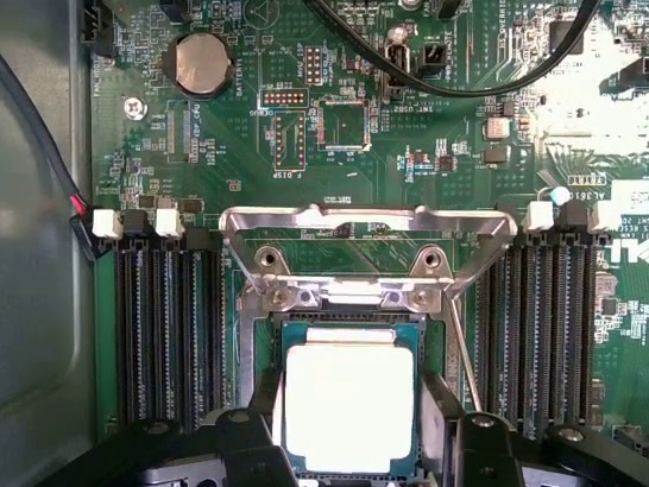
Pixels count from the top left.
Along the camera's viewing axis, the metal-framed socket at pixel 351,301 is 6.1 inches out.
Measured from the camera, the spot at 353,80 is 6.3 inches away.
The distance from the camera to the spot at 245,234 is 6.4 inches.
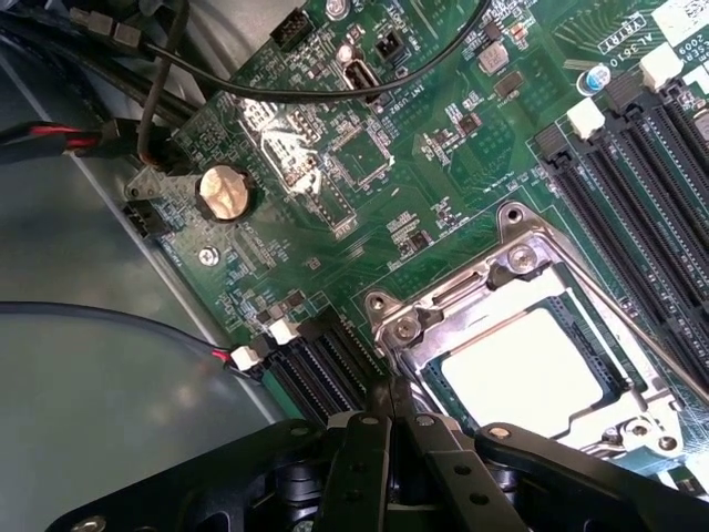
Along the camera's viewing axis, the coin battery at pixel 224,192 is 6.3 inches out.
Measured from the camera, the cpu at pixel 525,368 is 5.7 inches away.
The distance from the camera to the metal-framed socket at pixel 521,262 is 5.5 inches.
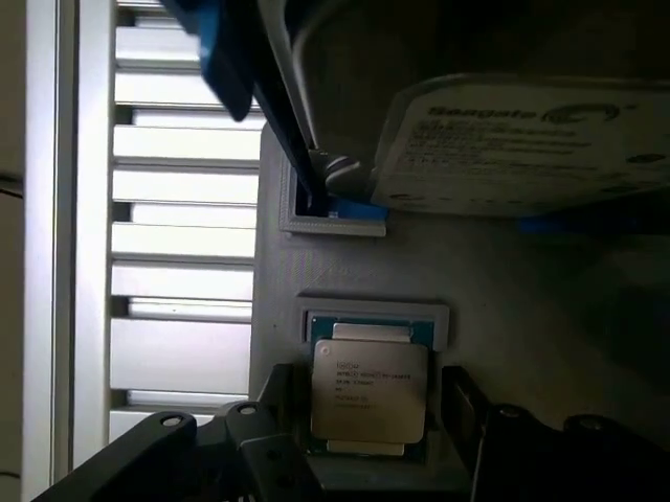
Along the camera's viewing axis, the spot at 621,396 is 6.4 inches out.
Measured from the camera, the cpu at pixel 369,390 is 5.9 inches away.
The distance from the camera to the silver hard drive at pixel 523,146 is 2.5 inches.
